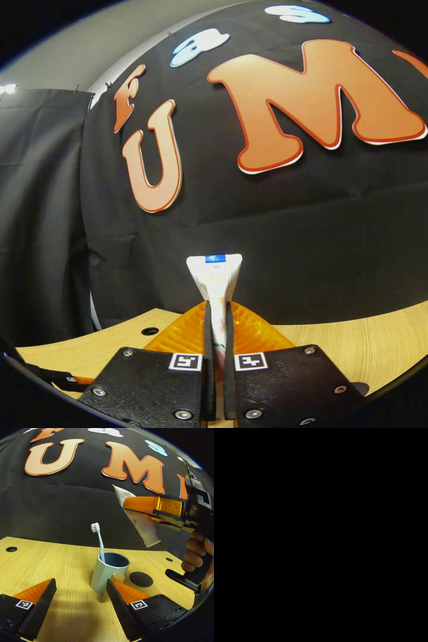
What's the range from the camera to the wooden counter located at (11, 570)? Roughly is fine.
around 18 cm
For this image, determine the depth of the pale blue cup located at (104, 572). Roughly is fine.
around 20 cm
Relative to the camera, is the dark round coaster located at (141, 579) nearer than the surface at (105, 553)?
no
